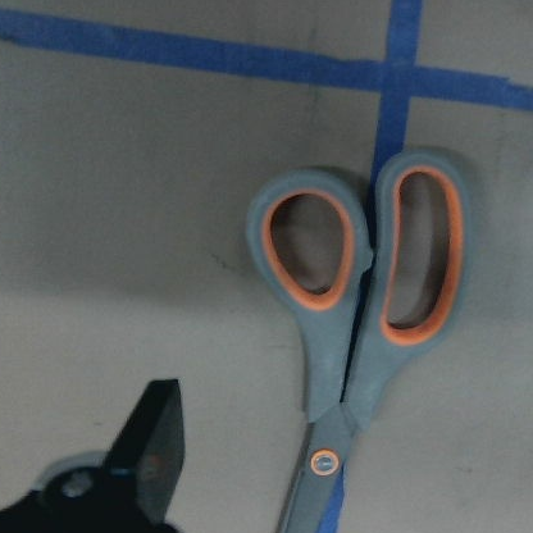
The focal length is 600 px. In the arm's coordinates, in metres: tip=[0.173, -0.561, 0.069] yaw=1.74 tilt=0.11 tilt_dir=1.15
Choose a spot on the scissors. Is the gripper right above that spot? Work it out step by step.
Scissors: pixel (341, 400)
Spot straight below the gripper: (341, 313)
Offset right in the image ≈ 0.000 m
Offset up in the image ≈ -0.036 m
Image right, in the arm's axes = (cos(yaw), sin(yaw)) = (cos(1.74), sin(1.74)) = (-0.168, 0.986)
Image up, in the arm's axes = (-sin(yaw), cos(yaw)) = (-0.986, -0.168)
Move = offset right × image right + offset up × image up = 0.000 × (-0.168, 0.986) + (-0.036) × (-0.986, -0.168) = (0.035, 0.006) m
New position = tip + move = (0.173, -0.561) + (0.035, 0.006) = (0.208, -0.555) m
Distance to move = √(0.035² + 0.006²) = 0.036 m
Lined up (within 0.02 m)? 0.036 ≥ 0.02, so no
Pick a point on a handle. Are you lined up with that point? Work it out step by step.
Handle: pixel (383, 346)
Spot straight below the gripper: (341, 313)
Offset right in the image ≈ 0.015 m
Offset up in the image ≈ -0.014 m
Image right, in the arm's axes = (cos(yaw), sin(yaw)) = (cos(1.74), sin(1.74)) = (-0.168, 0.986)
Image up, in the arm's axes = (-sin(yaw), cos(yaw)) = (-0.986, -0.168)
Move = offset right × image right + offset up × image up = 0.015 × (-0.168, 0.986) + (-0.014) × (-0.986, -0.168) = (0.011, 0.017) m
New position = tip + move = (0.173, -0.561) + (0.011, 0.017) = (0.184, -0.544) m
Distance to move = √(0.011² + 0.017²) = 0.02025 m
Lined up (within 0.02 m)? 0.02025 ≥ 0.02, so no
